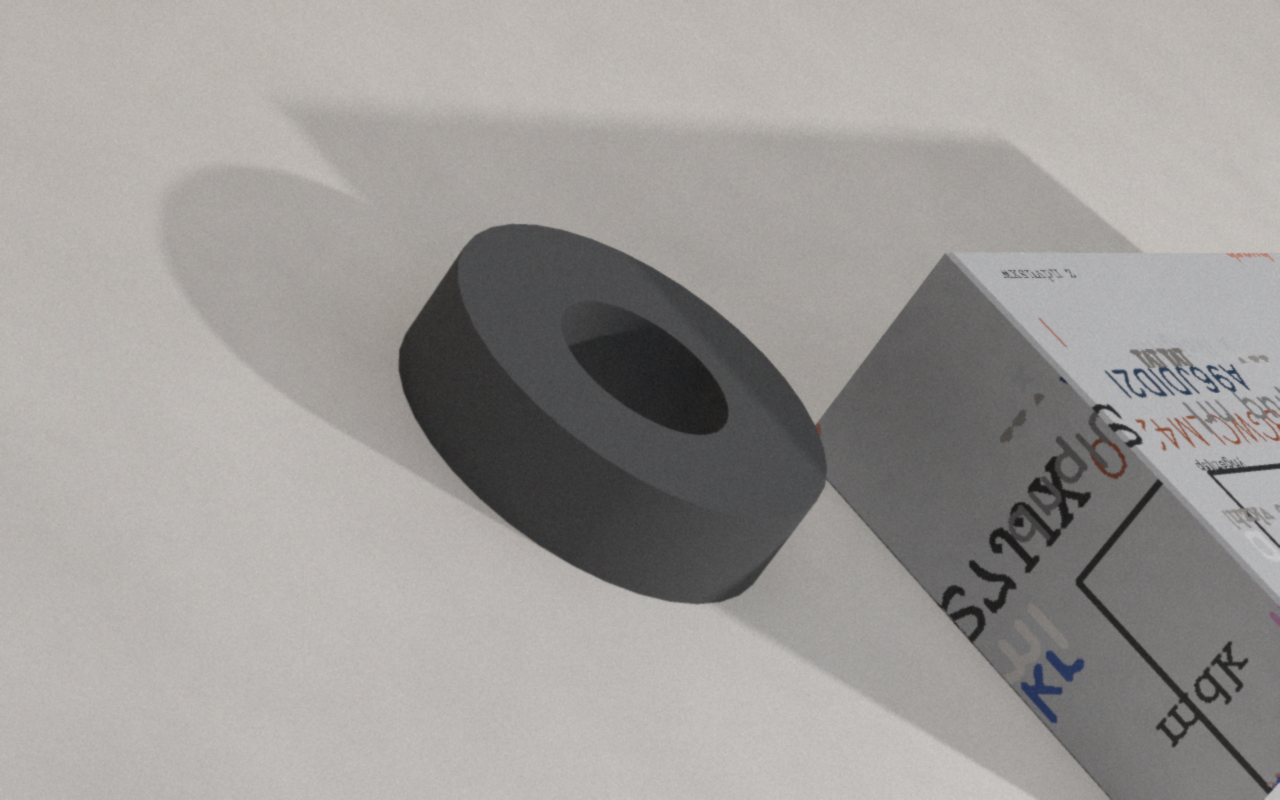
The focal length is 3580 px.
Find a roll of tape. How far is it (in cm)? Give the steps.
Pixel: (593, 449)
Edges: (435, 290), (786, 540)
Size in pixels = sqrt((786 - 435)^2 + (540 - 290)^2) = 431 px
Real size ≈ 6.9 cm
Distance from the camera = focal length * real size / size in pixels = 3580 * 6.9 / 431 = 57.3 cm
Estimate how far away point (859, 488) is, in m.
0.624
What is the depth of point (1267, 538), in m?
0.592
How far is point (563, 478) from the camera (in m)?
0.551
